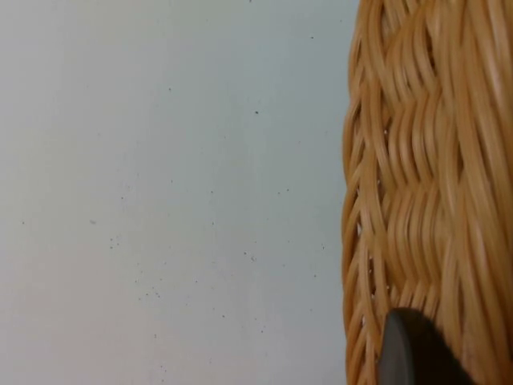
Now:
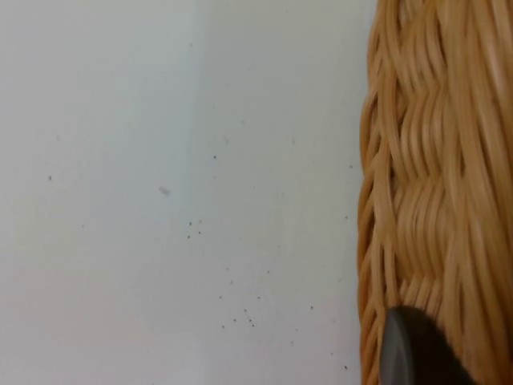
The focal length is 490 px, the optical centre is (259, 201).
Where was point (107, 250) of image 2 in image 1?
[55, 266]
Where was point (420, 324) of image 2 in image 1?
on the gripper
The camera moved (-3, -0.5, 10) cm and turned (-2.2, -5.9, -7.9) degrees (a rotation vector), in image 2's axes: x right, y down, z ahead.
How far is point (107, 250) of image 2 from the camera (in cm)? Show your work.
Match in image 1: (55, 266)
Lens distortion: small
Corrected for the turn = (55, 266) rotated by (2.2, 5.9, 7.9) degrees = (107, 221)
Shift in y = 221 - 250 = -29 px
Pixels from centre = 221 - 201 = 20 px
Depth = (focal length * move down - pixels from centre * move ahead) / shift = (490 * (-0.5) - 20 * 10) / (-29) = (-245 - 200) / (-29) = -445 / (-29) = 15.3 cm
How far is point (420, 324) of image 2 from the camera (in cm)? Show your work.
Match in image 1: it moves with the camera, so can't triangulate
Depth ~ 10.6 cm
